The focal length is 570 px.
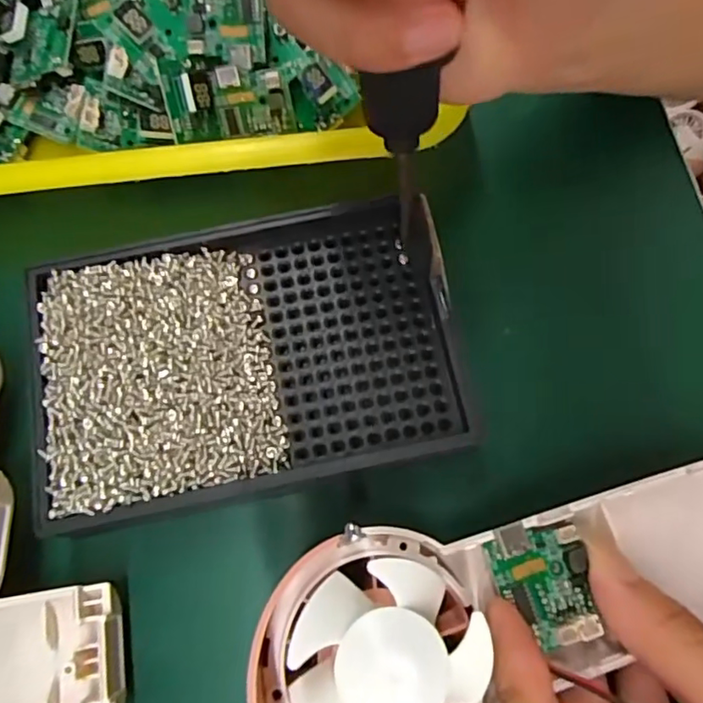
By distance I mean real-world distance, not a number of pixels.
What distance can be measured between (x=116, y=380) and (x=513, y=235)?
0.488 ft

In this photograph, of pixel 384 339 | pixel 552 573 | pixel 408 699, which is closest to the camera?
pixel 408 699

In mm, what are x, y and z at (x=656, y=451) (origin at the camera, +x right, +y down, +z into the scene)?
(99, 33, 186)

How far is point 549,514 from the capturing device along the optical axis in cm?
16.3

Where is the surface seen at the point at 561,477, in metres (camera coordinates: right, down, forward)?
(0.069, 0.041, 0.187)

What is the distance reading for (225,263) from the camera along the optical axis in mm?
199

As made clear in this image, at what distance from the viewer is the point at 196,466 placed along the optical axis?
0.572ft

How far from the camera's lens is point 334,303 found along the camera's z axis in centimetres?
19.7

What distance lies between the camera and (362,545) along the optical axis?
0.515 feet

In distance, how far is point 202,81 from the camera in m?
0.200

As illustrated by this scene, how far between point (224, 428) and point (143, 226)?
0.075 m

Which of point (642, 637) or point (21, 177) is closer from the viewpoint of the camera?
point (642, 637)

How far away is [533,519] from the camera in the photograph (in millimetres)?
163

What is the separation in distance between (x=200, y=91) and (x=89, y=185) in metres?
0.051

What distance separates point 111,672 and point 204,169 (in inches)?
6.33

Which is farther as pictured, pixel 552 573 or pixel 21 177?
pixel 21 177

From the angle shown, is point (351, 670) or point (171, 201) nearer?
point (351, 670)

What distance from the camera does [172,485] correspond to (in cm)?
17.2

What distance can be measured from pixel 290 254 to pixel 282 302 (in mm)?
19

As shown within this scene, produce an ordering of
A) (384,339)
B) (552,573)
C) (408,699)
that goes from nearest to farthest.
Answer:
1. (408,699)
2. (552,573)
3. (384,339)

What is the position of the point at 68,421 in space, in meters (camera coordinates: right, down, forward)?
(-0.087, 0.022, 0.176)

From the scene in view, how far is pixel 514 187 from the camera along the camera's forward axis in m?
0.217

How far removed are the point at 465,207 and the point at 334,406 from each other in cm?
9.0
